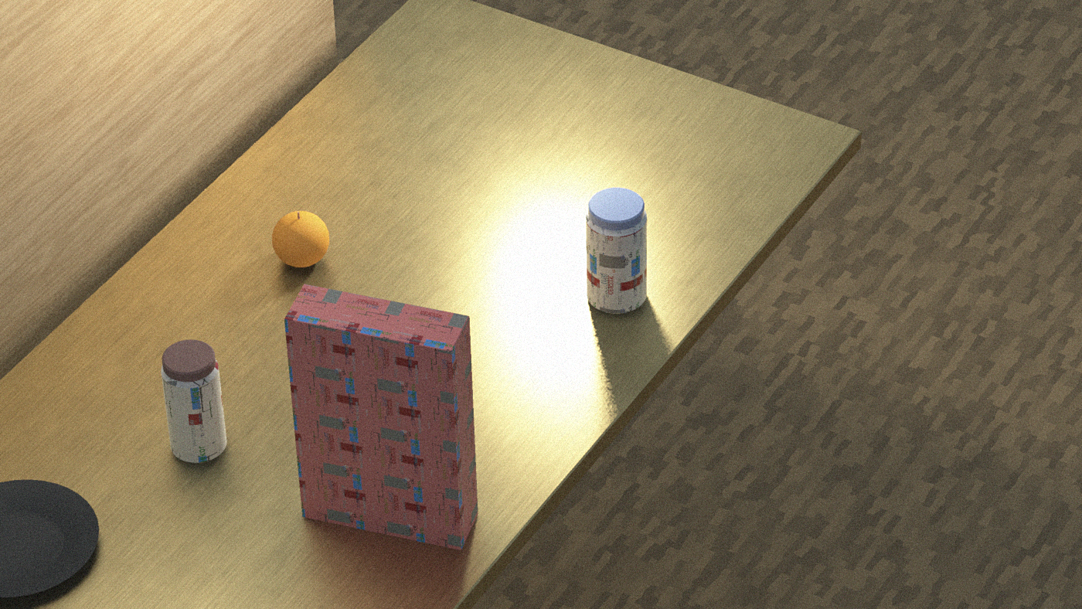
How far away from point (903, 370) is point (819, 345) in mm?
145

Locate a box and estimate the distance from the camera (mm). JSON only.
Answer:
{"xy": [383, 415], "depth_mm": 3514}

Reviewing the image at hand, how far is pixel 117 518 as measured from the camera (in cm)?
366.2

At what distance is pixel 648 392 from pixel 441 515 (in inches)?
14.37

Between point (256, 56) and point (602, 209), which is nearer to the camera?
point (602, 209)

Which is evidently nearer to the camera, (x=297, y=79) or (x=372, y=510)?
(x=372, y=510)

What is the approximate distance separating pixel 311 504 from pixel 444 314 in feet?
1.037

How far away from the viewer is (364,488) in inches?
141.61

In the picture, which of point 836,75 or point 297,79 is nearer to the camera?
point 297,79

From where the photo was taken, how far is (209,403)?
3674 millimetres

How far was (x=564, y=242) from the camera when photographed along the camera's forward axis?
158.35 inches

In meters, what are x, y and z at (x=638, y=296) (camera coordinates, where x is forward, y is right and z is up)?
(3.905, 0.118, 0.010)

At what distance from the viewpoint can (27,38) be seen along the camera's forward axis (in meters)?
3.957

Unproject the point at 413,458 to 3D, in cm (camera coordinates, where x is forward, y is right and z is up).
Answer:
(354.3, -14.0, -16.8)

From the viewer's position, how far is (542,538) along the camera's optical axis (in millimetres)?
4881

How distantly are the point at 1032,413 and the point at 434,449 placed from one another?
1.782 m

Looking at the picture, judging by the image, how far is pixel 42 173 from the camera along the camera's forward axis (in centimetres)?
408.4

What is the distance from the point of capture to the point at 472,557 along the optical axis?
360.5 centimetres
